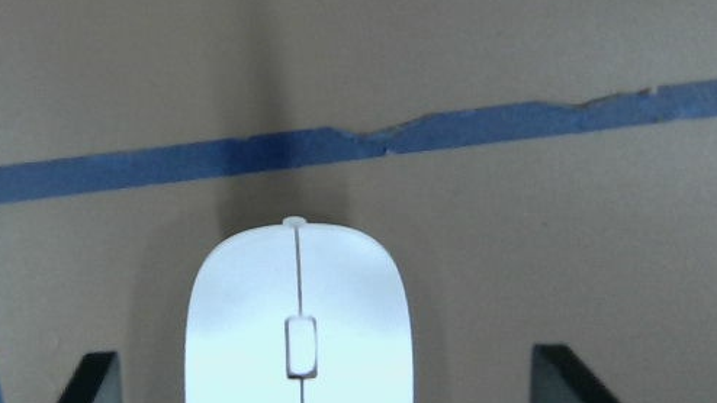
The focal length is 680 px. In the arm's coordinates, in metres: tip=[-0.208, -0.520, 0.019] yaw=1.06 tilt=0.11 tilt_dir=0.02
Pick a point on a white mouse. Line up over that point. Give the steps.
White mouse: pixel (299, 351)
Where the gripper would land: (319, 353)
Error right in the picture ≈ -0.004 m
Error up in the picture ≈ 0.001 m
Picture right, in the arm's axes = (cos(yaw), sin(yaw)) = (cos(1.06), sin(1.06)) = (0.489, 0.872)
Picture up, in the arm's axes = (-sin(yaw), cos(yaw)) = (-0.872, 0.489)
Move = error right × picture right + error up × picture up = -0.004 × (0.489, 0.872) + 0.001 × (-0.872, 0.489) = (-0.003, -0.003) m
Goal = tip + move = (-0.208, -0.520) + (-0.003, -0.003) = (-0.211, -0.523) m
Length of the move = √((-0.003)² + (-0.003)²) = 0.004 m
Already lined up (within 0.02 m)? 0.004 < 0.02, so yes
